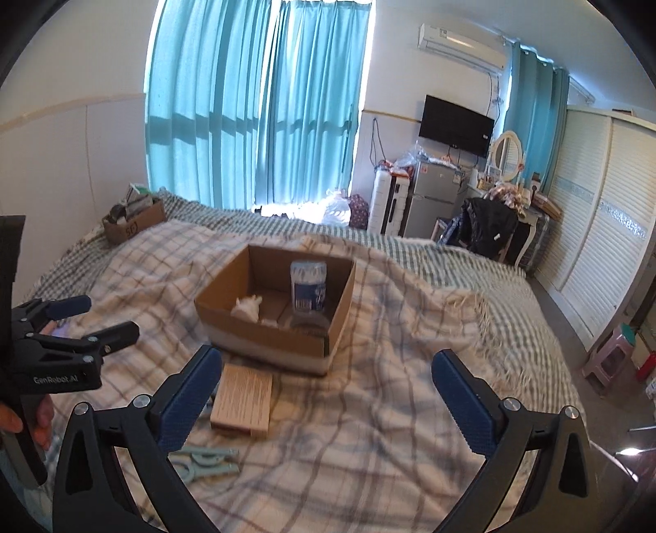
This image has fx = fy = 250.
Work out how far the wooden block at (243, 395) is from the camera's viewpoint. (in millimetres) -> 300mm, roughly.
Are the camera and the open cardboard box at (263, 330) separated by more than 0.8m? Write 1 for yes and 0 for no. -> 0
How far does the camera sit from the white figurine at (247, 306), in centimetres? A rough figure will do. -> That's 44cm.
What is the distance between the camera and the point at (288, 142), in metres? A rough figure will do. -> 2.28m, roughly.
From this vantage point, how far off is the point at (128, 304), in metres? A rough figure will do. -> Close to 0.37m.
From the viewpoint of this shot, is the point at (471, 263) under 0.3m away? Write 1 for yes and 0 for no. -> 0
